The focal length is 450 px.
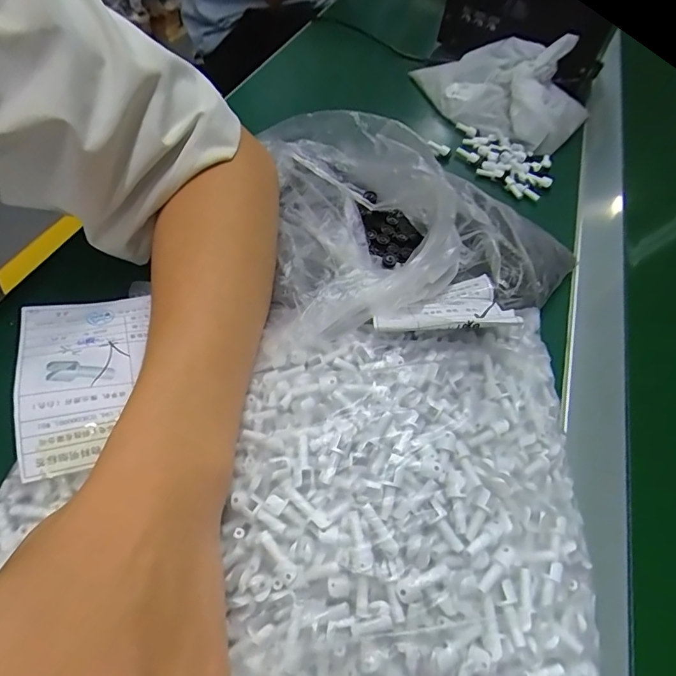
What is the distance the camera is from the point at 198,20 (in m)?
0.792

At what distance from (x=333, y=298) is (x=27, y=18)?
18.1 centimetres

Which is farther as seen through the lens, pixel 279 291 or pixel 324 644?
pixel 279 291

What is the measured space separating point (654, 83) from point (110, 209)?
79.3cm

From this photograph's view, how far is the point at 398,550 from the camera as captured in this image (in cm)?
19.0

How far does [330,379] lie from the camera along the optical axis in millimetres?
232

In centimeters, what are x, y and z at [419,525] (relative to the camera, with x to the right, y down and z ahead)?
(3.6, 8.3, 19.9)

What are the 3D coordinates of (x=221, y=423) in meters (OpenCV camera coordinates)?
(-0.052, 0.038, 0.200)

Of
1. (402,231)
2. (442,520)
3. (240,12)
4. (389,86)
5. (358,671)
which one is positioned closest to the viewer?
(358,671)

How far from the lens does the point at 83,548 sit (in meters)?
0.150

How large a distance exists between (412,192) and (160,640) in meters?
0.273

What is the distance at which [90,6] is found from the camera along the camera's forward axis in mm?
213

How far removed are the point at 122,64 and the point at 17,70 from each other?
49 mm

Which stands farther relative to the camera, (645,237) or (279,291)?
(645,237)

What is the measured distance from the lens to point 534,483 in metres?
0.219

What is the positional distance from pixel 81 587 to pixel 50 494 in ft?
0.288

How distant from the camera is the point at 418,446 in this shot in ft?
0.684

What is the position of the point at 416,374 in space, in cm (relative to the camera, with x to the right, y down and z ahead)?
(4.0, 1.9, 22.9)

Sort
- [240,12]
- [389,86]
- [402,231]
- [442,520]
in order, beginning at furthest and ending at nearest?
[240,12], [389,86], [402,231], [442,520]

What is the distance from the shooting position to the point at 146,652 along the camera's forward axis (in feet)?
0.457

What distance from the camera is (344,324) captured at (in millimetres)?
250

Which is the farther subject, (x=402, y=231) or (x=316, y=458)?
(x=402, y=231)

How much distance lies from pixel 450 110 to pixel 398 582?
1.526 ft
